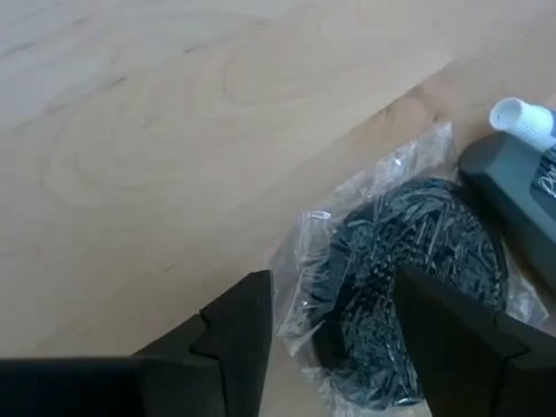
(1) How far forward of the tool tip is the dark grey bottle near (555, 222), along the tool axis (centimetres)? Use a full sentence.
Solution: Counting only the direction the gripper points, the dark grey bottle near (555, 222) is ahead of the jaw tips by 3.8 centimetres.
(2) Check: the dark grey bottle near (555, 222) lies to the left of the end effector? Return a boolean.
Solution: false
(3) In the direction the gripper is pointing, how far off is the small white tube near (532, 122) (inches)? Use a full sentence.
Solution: Only counting the approach direction, the small white tube near (532, 122) is forward of the fingertip plane by 2.6 inches.
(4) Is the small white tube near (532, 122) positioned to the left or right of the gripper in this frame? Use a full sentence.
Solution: To center on the small white tube near (532, 122), the arm must translate right.
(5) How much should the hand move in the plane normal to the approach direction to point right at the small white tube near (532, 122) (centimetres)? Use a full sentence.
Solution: Aligning the claw with the small white tube near (532, 122) in the gripper frame takes 9.0 centimetres to the right and 3.7 centimetres up.
